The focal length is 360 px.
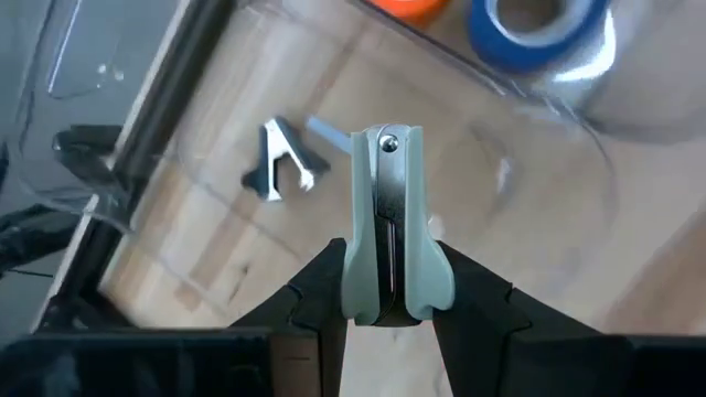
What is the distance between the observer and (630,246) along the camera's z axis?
0.210 m

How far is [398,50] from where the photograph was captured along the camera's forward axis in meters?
0.232

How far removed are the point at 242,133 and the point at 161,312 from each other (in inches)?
6.97

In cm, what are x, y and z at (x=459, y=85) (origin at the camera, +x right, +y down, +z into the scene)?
(6.6, -7.4, 22.5)

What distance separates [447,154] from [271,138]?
0.409 ft

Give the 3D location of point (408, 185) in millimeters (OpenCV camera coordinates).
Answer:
(14, -4, 94)

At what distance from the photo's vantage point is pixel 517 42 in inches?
6.58

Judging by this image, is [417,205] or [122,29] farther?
[122,29]

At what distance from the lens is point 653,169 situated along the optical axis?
0.665ft

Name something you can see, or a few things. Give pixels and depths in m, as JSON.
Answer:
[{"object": "pale green staple remover", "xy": [385, 225], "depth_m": 0.097}]

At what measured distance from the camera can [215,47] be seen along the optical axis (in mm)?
266

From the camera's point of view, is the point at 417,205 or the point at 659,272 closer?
the point at 417,205

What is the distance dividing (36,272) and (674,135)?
511 millimetres

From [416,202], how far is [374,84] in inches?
6.55

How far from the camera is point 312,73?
24.9cm

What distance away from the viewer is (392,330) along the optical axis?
0.842 feet

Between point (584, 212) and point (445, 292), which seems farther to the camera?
point (584, 212)

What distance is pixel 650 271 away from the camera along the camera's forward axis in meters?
0.209
